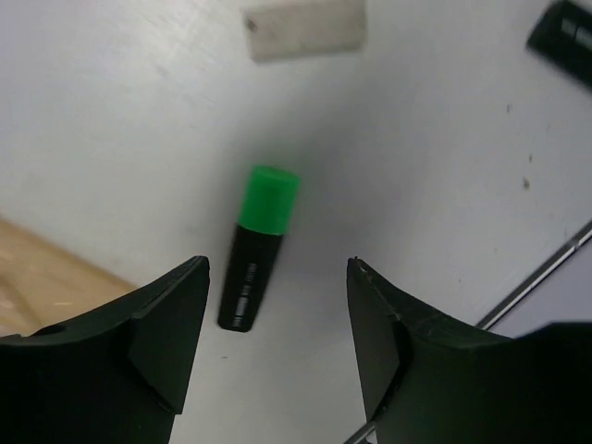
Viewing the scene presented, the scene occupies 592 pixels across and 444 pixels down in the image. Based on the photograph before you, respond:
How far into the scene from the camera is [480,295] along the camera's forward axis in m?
0.24

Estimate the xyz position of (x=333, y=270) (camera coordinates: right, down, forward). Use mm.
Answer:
(27, 28, 223)

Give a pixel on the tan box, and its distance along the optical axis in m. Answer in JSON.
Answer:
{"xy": [42, 282], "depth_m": 0.207}

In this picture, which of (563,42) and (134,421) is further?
(563,42)

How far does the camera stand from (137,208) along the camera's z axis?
19.4 centimetres

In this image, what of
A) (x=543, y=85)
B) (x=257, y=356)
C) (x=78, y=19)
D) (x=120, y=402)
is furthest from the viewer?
(x=257, y=356)

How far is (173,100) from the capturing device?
17.2 cm

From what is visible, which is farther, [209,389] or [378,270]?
[209,389]

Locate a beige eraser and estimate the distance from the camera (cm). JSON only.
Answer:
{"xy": [305, 28], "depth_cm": 15.5}

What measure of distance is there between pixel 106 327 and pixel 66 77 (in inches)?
5.51

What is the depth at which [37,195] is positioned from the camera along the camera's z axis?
186 mm

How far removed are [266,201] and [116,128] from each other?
0.08m

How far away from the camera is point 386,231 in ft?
0.70

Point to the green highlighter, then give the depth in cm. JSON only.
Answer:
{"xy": [259, 245], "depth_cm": 19.3}

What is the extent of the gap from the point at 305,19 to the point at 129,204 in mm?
126

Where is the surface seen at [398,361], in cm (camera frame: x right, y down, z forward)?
(2.3, 2.9, 7.7)

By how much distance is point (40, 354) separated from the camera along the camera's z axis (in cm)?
5.1

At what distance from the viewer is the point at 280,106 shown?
0.585 feet

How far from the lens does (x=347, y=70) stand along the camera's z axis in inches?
6.85

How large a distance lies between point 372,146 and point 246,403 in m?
0.20
